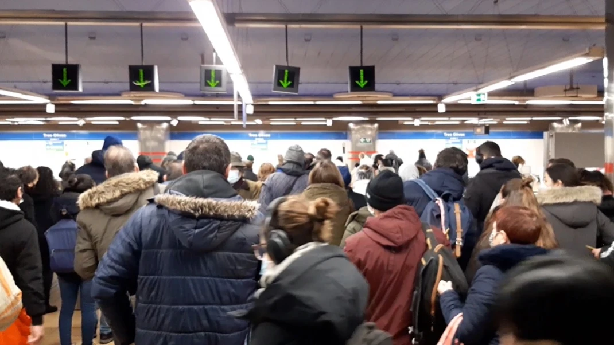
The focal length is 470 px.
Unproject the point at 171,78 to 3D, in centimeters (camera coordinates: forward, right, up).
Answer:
(1259, -364, 252)

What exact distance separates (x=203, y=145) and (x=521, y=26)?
17.4 ft

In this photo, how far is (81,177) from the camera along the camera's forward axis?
388 cm

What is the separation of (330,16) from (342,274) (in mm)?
5086

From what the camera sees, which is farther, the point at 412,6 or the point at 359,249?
the point at 412,6

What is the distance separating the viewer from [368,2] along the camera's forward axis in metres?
6.70

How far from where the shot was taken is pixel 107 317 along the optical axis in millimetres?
2068

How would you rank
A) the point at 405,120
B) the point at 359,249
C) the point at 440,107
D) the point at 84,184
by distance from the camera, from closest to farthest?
1. the point at 359,249
2. the point at 84,184
3. the point at 440,107
4. the point at 405,120

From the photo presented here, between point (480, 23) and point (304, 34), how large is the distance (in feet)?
11.4

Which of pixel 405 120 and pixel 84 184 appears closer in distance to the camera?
pixel 84 184

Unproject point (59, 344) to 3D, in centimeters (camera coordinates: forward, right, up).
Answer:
(454, -239, -166)

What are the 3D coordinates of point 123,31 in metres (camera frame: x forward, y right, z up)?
(8.02, -3.13, 2.41)

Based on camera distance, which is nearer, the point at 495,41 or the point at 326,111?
the point at 495,41

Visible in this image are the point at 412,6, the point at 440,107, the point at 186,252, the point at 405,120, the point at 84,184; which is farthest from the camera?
the point at 405,120

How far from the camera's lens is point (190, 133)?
17297 millimetres

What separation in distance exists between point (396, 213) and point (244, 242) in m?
0.83

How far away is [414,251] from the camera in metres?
2.36

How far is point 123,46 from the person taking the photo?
902 cm

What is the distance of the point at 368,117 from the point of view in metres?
16.0

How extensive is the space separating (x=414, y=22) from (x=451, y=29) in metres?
2.65

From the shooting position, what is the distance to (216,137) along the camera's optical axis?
6.83 feet

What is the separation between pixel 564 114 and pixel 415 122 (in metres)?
5.13

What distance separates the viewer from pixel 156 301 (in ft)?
6.50
